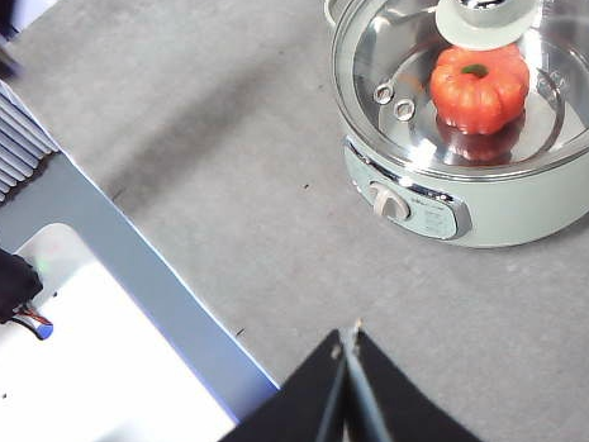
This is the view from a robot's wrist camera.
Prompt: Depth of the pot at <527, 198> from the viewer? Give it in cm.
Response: Around 39.0 cm.

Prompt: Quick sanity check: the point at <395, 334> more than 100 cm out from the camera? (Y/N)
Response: N.

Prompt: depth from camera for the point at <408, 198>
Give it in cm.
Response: Around 41.9 cm.

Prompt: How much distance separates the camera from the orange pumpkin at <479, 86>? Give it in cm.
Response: Around 44.1 cm.

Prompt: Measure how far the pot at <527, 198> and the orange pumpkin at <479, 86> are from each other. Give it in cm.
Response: Around 10.5 cm.

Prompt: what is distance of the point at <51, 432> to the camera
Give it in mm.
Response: Around 529 mm.

